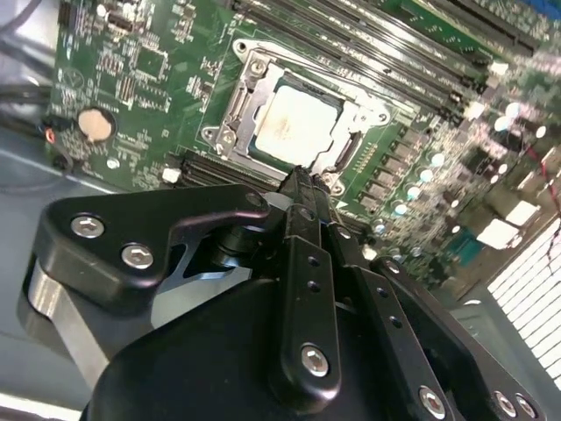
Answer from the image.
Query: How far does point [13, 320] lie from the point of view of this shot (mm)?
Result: 138 mm
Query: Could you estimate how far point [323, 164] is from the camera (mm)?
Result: 224 mm
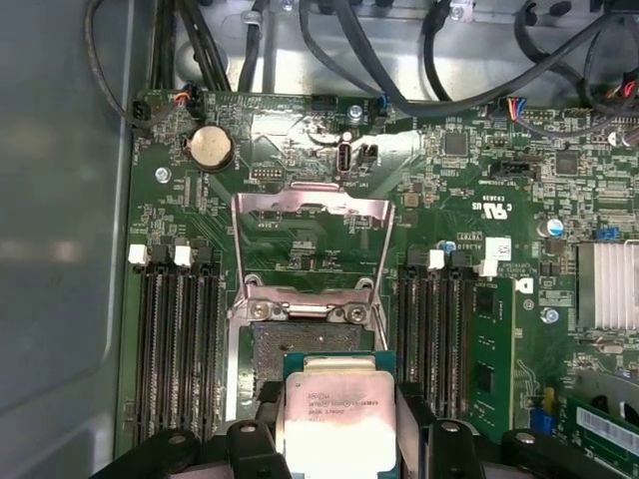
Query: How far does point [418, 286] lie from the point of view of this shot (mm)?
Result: 192 mm
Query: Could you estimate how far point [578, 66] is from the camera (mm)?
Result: 204 mm
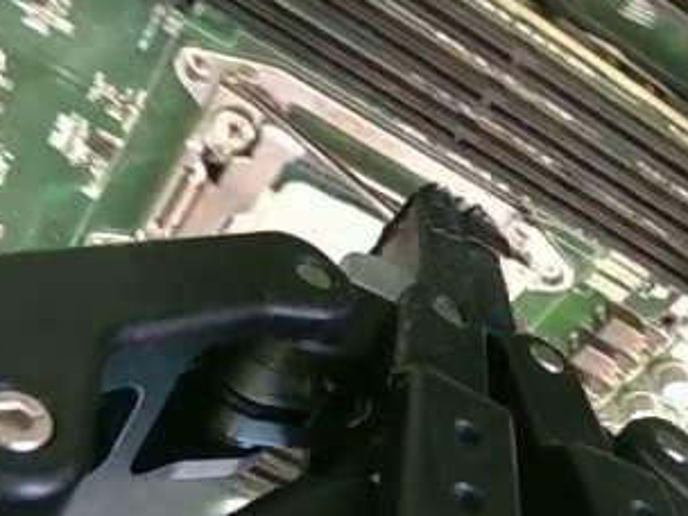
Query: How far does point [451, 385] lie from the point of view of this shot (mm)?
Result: 97 mm
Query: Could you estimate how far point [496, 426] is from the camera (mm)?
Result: 94 mm
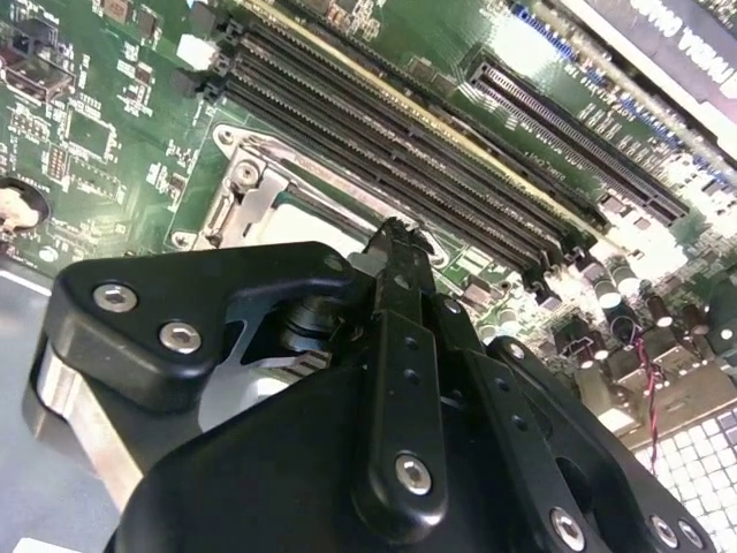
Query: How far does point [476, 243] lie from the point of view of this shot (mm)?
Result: 177 mm
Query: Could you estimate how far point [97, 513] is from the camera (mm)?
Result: 174 mm
